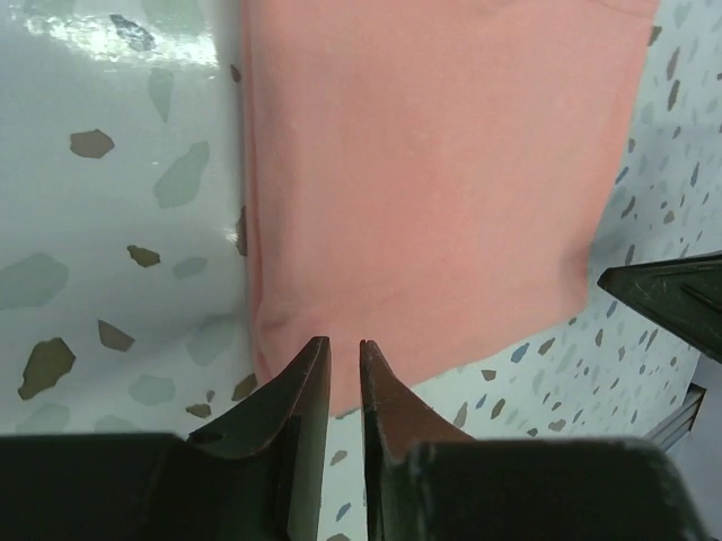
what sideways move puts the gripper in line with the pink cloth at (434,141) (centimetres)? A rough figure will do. right: 4 centimetres
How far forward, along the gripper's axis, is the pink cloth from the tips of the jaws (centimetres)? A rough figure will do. 8 centimetres
